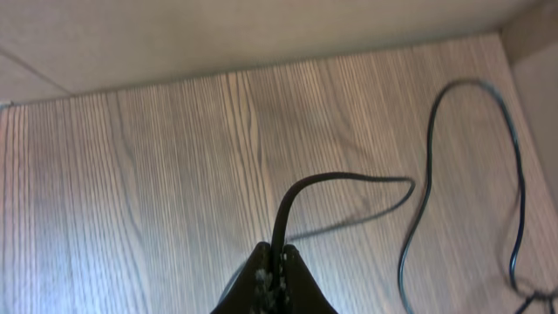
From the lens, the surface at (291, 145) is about 0.373 m away.
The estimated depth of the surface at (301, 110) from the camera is 0.381 m.
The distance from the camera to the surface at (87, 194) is 0.345 m.
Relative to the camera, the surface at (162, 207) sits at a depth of 0.349 m.
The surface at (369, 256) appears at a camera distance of 0.358 m.
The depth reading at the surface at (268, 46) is 0.349 m.
